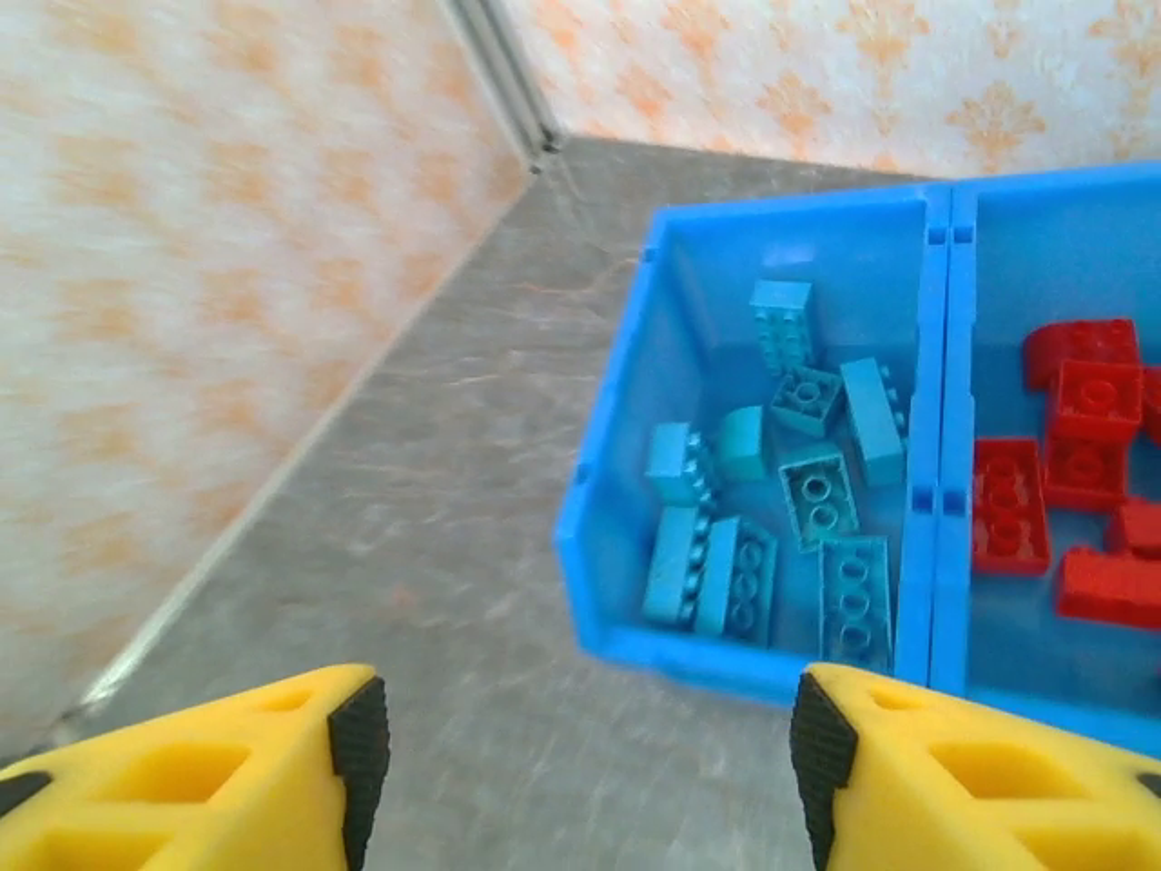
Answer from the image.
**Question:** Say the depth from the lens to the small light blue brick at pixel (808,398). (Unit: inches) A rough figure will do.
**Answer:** 16 inches

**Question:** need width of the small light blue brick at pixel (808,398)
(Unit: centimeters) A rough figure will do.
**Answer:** 4 centimeters

